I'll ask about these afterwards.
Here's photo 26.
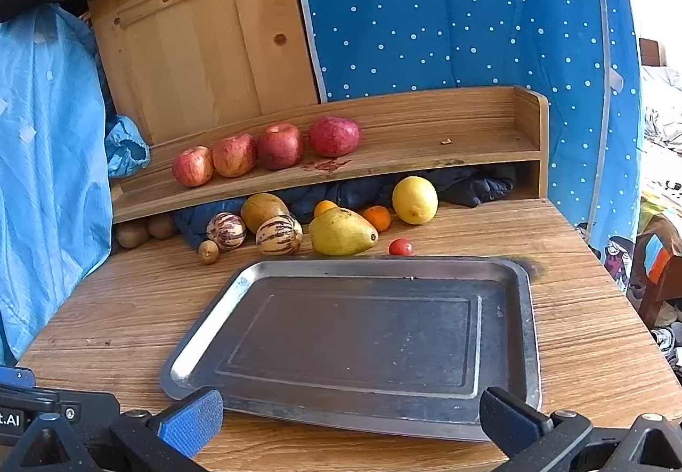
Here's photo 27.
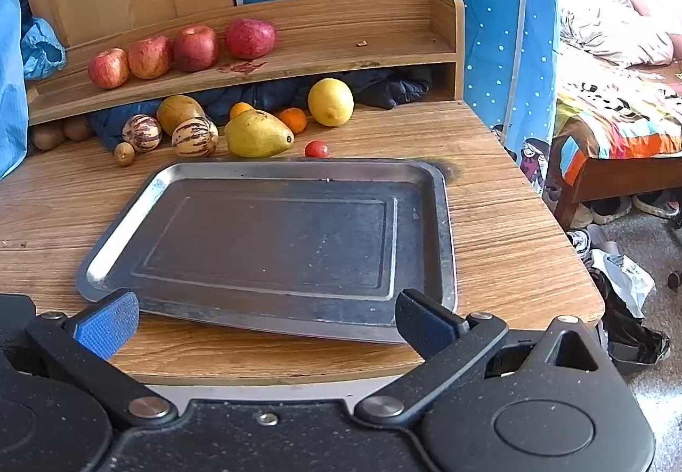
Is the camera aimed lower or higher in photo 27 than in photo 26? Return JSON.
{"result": "lower"}
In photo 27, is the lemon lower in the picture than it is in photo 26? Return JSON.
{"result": "no"}
